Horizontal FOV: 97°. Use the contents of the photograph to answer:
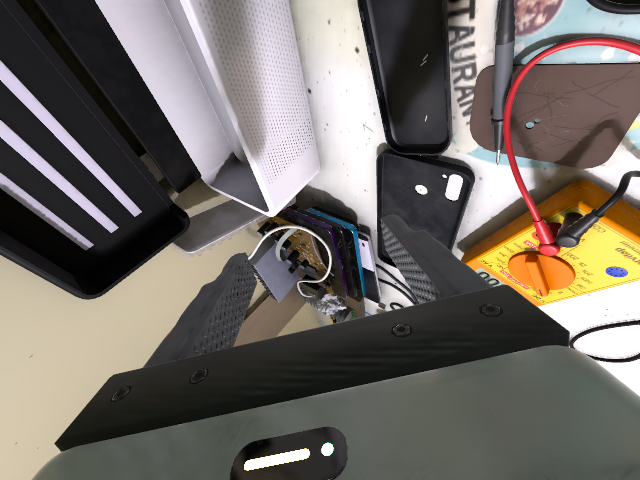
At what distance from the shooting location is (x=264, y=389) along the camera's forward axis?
0.060 meters

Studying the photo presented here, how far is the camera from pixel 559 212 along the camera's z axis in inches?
6.66

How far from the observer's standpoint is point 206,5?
0.157 m

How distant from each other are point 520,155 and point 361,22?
5.16 inches

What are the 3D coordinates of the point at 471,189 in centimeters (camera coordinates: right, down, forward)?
(11.5, -3.8, 21.3)

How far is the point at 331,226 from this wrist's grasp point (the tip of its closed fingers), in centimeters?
14.1

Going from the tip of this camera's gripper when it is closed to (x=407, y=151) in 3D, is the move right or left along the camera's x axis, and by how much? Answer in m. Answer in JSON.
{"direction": "right", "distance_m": 0.072}

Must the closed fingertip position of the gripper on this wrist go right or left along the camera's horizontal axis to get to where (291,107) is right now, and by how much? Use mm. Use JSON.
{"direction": "left", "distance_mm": 22}

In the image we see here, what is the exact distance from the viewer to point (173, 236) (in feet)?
0.937

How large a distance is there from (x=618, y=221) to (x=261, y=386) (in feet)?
0.681

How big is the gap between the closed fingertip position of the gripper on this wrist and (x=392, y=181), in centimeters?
12.2

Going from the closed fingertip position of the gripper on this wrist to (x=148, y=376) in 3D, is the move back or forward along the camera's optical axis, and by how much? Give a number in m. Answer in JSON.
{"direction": "back", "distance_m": 0.111}

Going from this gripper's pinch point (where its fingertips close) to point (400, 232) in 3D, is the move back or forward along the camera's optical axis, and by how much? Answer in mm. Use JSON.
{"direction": "back", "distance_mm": 39}

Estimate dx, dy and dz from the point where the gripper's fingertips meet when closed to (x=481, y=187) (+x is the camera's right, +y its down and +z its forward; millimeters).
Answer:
(126, -48, 30)

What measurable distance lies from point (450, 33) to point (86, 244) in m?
0.327

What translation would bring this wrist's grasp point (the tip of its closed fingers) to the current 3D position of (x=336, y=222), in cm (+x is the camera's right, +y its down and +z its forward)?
(2.1, -2.8, 14.0)

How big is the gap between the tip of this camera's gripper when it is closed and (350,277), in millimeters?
216

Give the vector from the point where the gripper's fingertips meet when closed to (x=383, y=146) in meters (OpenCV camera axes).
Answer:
(0.057, -0.088, 0.057)

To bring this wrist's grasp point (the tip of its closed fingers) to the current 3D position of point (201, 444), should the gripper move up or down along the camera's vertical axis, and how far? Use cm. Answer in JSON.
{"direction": "down", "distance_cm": 3.0}

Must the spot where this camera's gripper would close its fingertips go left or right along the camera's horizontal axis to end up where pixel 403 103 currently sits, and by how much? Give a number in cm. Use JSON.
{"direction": "right", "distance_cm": 6.3}
